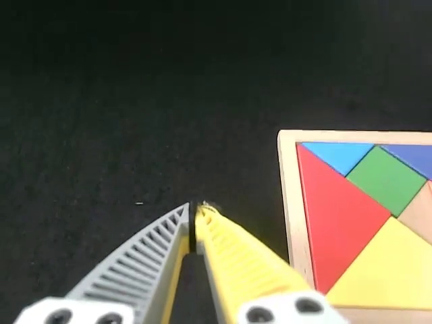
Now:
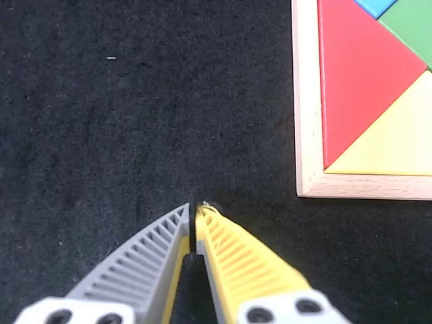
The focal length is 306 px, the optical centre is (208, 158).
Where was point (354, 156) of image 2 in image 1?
[342, 289]
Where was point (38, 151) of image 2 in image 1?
[75, 279]
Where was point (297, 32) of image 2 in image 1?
[285, 186]
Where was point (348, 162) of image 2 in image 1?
[338, 294]
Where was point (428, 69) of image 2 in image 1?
[392, 215]
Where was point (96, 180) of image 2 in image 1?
hidden
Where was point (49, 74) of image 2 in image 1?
[93, 214]
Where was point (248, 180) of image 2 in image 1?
hidden
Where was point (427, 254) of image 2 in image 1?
out of view
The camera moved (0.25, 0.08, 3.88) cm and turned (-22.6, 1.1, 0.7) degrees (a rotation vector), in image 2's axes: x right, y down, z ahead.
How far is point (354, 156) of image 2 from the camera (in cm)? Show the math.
In image 1: (342, 289)
Lens distortion: small
Corrected for the turn = (342, 289) rotated by (22.6, -1.1, -0.7) degrees = (325, 159)
Parallax in x = 325 - 354 = -29 px
Pixels from centre = 325 - 208 = 117 px
Depth = (focal length * move right - pixels from centre * move ahead) / parallax = (306 * 0.25 - 117 * 3.88) / (-29) = (76.5 - 453.96) / (-29) = -377.46 / (-29) = 13.0 cm
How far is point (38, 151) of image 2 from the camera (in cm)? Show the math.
In image 1: (75, 279)
Lens distortion: small
Corrected for the turn = (75, 279) rotated by (22.6, -1.1, -0.7) degrees = (78, 154)
Parallax in x = 78 - 38 = 40 px
Pixels from centre = 78 - 208 = -130 px
Depth = (focal length * move right - pixels from centre * move ahead) / parallax = (306 * 0.25 - (-130) * 3.88) / 40 = (76.5 - (-504.4)) / 40 = 580.9 / 40 = 14.5 cm
